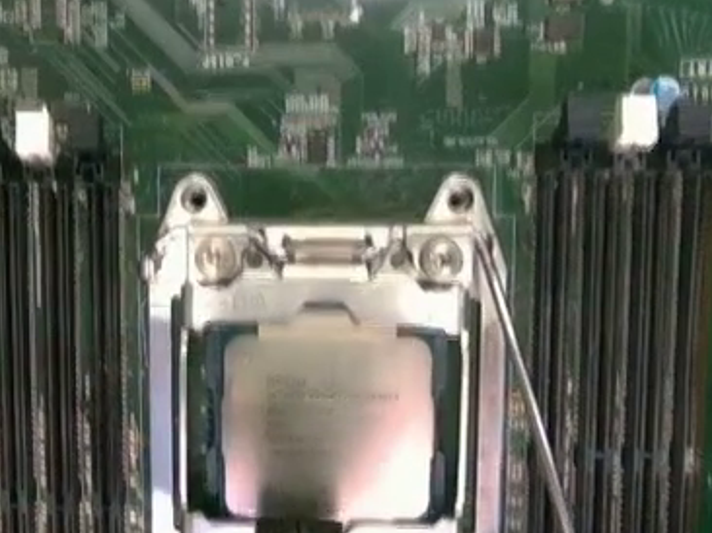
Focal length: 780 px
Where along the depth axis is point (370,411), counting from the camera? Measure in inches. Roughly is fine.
The camera is 6 in from point (370,411).
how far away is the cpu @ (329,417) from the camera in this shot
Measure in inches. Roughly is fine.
Maybe 6 in.
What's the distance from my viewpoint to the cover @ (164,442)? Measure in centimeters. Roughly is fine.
Around 16 cm.
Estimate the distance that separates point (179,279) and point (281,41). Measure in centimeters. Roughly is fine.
It's about 5 cm.
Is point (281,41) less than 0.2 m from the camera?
Yep
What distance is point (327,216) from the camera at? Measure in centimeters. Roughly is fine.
Its depth is about 16 cm.
